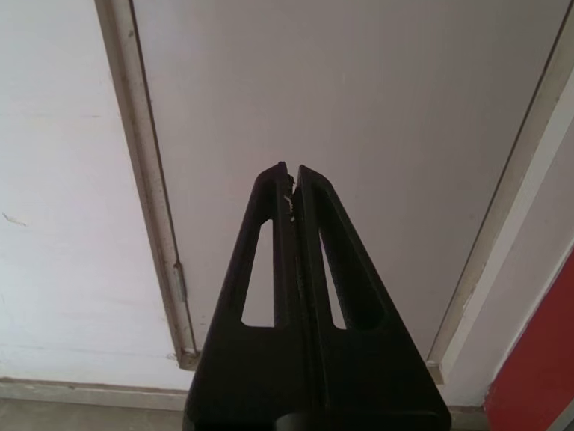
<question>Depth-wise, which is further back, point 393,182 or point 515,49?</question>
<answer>Point 393,182</answer>
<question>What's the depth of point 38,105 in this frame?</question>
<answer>Approximately 24.0 inches</answer>
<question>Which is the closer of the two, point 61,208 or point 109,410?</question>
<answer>Point 61,208</answer>
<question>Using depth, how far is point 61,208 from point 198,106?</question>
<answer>Approximately 11.1 inches</answer>
